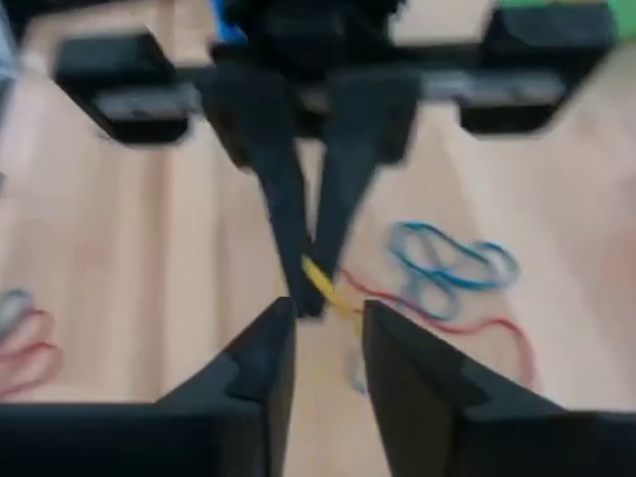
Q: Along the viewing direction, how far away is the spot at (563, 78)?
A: Approximately 0.147 metres.
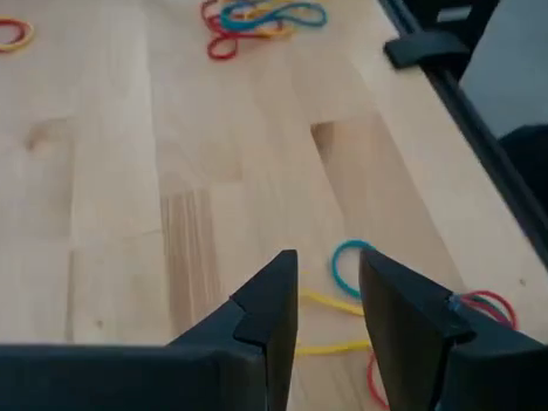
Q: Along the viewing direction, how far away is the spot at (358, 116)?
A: Approximately 0.238 metres.
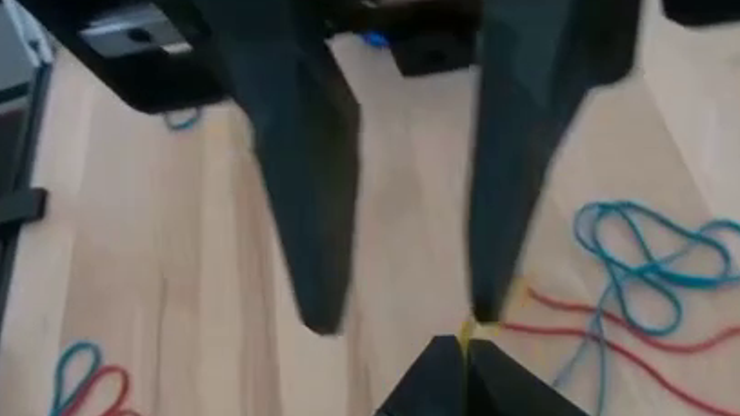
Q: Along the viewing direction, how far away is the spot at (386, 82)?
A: Approximately 0.397 metres.
